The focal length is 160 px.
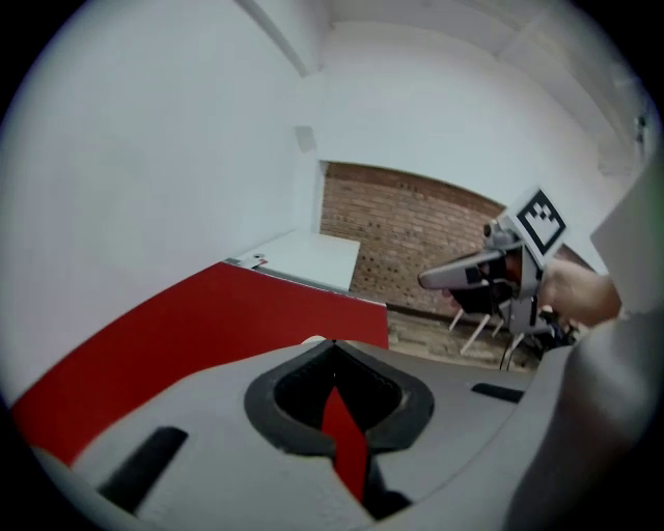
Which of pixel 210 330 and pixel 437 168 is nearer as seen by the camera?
pixel 210 330

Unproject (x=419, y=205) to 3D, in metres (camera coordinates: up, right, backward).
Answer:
(0.591, 0.862, -1.378)

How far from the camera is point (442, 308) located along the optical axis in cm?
170.2

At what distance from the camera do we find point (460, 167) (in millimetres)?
1035

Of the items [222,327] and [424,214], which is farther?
[424,214]

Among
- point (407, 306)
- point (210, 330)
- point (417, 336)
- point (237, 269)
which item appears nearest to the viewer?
point (210, 330)

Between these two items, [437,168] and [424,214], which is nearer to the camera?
[437,168]

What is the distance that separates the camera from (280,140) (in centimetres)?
89.5

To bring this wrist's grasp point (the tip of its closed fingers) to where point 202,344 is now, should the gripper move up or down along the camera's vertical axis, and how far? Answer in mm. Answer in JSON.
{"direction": "down", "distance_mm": 155}

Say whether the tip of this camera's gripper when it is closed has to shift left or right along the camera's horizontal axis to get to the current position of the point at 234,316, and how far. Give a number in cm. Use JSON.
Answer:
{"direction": "left", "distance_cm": 31.2}

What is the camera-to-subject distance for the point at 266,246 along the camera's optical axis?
0.986 meters

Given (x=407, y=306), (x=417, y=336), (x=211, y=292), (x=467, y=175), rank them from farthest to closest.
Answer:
(x=407, y=306)
(x=417, y=336)
(x=467, y=175)
(x=211, y=292)

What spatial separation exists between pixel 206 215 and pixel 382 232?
1467 millimetres

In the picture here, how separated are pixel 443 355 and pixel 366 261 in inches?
51.64

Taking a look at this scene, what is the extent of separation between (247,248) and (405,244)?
144.9 cm

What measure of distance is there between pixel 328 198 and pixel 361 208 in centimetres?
35.9

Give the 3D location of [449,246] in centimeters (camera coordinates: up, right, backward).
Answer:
(20.4, 125.2, -143.9)

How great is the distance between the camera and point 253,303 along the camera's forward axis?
0.504m

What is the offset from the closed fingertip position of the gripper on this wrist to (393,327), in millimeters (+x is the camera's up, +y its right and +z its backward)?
(-646, 683, -1522)

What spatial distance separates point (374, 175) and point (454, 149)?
80.4 cm

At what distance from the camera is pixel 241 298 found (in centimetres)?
51.2

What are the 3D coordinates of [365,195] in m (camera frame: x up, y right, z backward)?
(0.696, 0.330, -1.459)

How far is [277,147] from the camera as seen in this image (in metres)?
0.893

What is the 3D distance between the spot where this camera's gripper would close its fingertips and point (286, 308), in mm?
447

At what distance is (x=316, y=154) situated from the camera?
1.210m

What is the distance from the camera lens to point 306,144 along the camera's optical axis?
1.144m

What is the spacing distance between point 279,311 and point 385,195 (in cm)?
143.2
